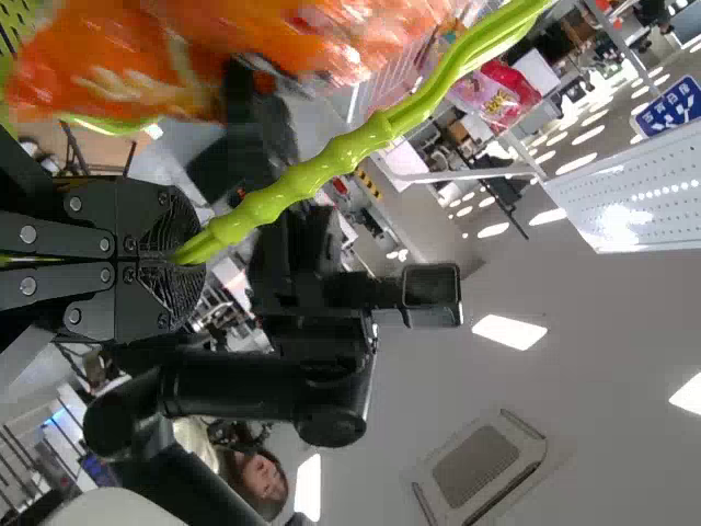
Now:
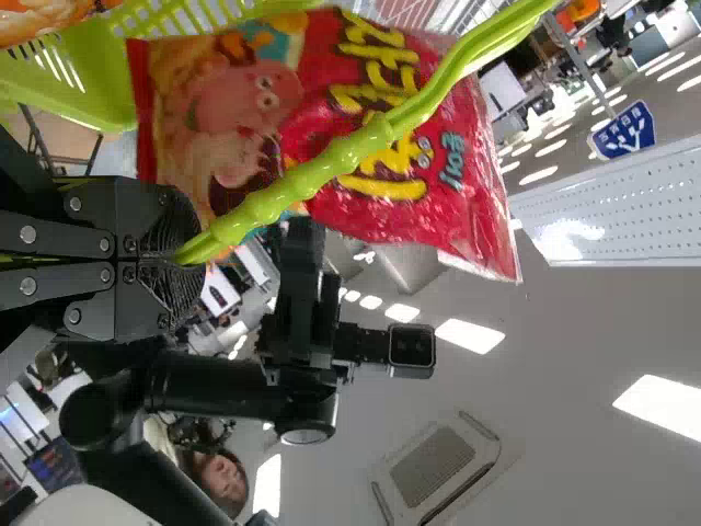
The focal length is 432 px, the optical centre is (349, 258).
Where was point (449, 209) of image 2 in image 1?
moved
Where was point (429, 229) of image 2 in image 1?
moved
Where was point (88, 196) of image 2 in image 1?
on the gripper
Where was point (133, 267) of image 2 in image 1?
on the gripper
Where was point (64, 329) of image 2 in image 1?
on the gripper
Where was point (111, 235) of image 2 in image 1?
on the gripper
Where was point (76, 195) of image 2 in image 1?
on the gripper
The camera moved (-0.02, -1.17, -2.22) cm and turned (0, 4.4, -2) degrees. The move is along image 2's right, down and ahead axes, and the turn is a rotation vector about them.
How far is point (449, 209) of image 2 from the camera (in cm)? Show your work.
In image 1: it moved, so can't triangulate
Depth by eye ≈ 23.8 cm
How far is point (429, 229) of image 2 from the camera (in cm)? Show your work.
In image 1: it moved, so can't triangulate
Depth by eye ≈ 23.6 cm
